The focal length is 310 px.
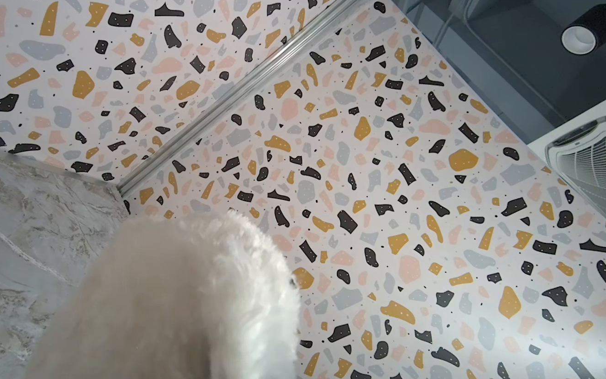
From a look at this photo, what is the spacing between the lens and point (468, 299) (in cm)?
81.7

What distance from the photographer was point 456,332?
2.630 ft

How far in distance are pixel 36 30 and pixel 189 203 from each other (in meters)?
0.53

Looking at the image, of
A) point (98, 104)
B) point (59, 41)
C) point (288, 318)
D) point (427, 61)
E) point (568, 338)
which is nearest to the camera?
point (288, 318)

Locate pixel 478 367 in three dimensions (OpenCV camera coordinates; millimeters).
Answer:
(376, 369, 785)

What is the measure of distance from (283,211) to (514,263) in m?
0.55

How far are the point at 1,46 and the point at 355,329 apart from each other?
2.891 ft

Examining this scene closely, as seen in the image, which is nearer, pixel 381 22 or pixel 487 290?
pixel 487 290

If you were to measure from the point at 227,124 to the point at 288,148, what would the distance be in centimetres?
19.1

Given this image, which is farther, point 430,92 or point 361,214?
point 430,92

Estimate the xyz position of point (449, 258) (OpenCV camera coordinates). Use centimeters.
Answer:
(34.1, 15.5, 83.8)

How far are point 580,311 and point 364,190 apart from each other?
49.6 cm

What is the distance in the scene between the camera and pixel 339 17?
896 millimetres

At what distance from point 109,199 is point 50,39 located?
402 millimetres

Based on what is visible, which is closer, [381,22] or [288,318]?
[288,318]

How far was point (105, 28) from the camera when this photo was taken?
0.48m

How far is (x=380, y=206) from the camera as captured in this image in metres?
0.86

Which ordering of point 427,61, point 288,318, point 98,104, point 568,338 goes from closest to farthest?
point 288,318, point 98,104, point 568,338, point 427,61

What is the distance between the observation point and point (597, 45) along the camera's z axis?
72.90 inches

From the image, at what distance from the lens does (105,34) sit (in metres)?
0.49

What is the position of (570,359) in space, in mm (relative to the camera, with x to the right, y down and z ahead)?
(547, 332, 781)

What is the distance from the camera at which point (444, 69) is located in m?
0.92

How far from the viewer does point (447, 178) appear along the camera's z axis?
878mm
